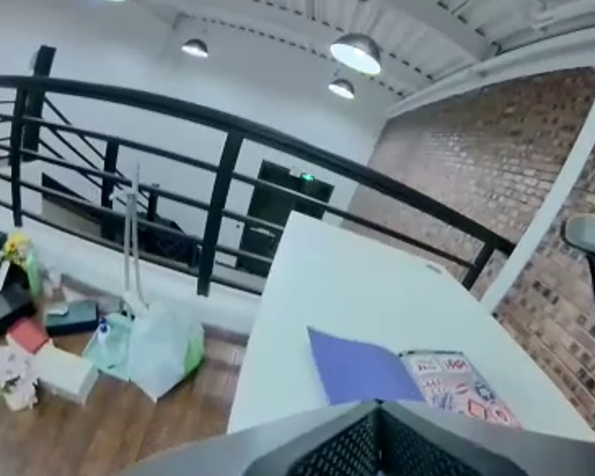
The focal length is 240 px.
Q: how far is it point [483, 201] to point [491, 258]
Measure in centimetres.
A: I'd say 51.9 cm.
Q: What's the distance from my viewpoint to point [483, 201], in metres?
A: I'd say 1.513 m.
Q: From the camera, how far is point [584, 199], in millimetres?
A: That's 698 mm.
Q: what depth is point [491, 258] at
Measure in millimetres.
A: The camera is 1250 mm from point [491, 258].
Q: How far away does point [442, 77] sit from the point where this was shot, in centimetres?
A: It's roughly 338.4 cm from the lens.
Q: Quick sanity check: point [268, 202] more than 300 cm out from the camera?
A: Yes.
